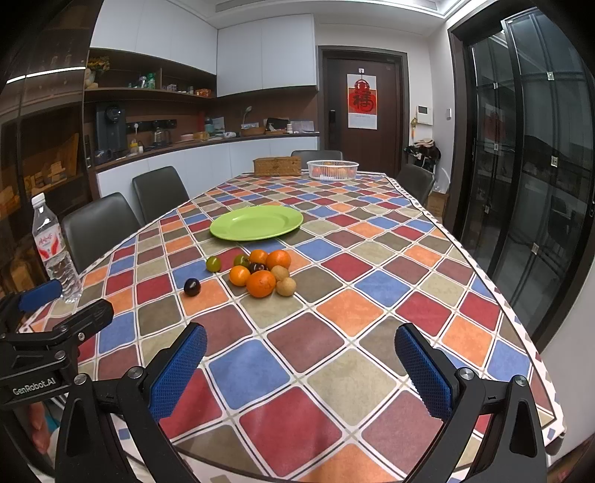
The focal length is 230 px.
Next: depth of point x=238, y=248 minus depth of point x=214, y=275.
A. 268 mm B. 479 mm C. 150 mm D. 84 mm
Answer:
D
So how far away from us is point x=328, y=158 in this picture?
A. 783 mm B. 1448 mm
Answer:
B
Between point x=396, y=197 and point x=144, y=319, what's closest to the camera?
A. point x=144, y=319 B. point x=396, y=197
Answer:
A
Estimate how far point x=328, y=158 lies from point x=144, y=319 in the physical scene.
A. 3142 mm B. 1462 mm
Answer:
B
Depth estimate for point x=147, y=133, please.
A. 1360 mm B. 656 mm C. 2819 mm D. 5844 mm
Answer:
A
